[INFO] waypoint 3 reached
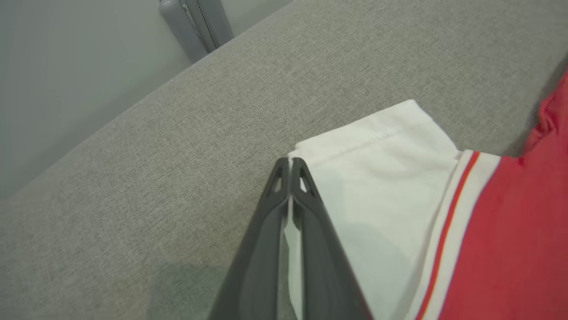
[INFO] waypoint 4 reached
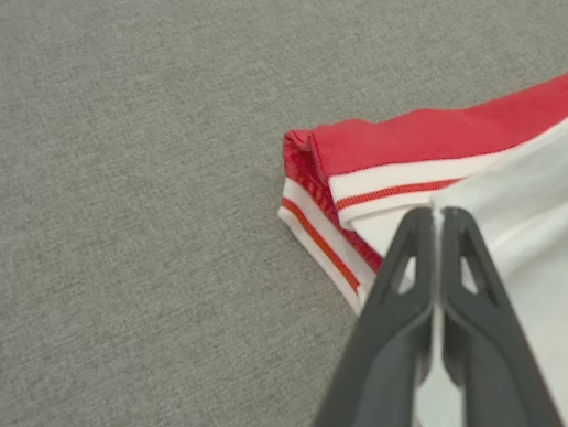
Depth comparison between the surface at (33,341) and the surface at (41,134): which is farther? surface at (41,134)
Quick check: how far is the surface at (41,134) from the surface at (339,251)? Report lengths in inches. 5.6
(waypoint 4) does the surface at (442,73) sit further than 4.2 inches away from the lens yes
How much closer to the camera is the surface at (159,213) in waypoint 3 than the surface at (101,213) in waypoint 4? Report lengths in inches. 4.0
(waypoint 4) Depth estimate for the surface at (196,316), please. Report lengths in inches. 8.3
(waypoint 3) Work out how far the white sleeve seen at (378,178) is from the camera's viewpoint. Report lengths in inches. 5.4
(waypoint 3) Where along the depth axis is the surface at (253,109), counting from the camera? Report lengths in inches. 6.3
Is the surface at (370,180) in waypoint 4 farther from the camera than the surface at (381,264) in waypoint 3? yes
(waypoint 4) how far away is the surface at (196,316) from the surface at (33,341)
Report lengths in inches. 2.1
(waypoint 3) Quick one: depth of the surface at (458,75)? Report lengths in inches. 6.3
